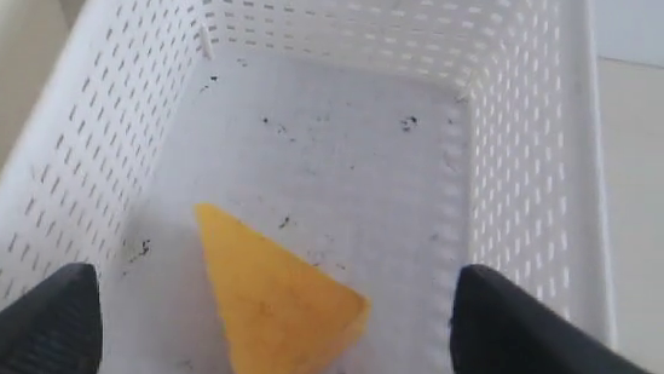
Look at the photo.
In the image, the sideways direction toward the lattice basket near column 351, row 67 for the gripper is right.
Looking at the image, the cheese wedge is positioned relative to the lattice basket near column 351, row 67 in this vertical direction: down.
the cheese wedge is the destination; in depth from the camera, the lattice basket near column 351, row 67 goes closer
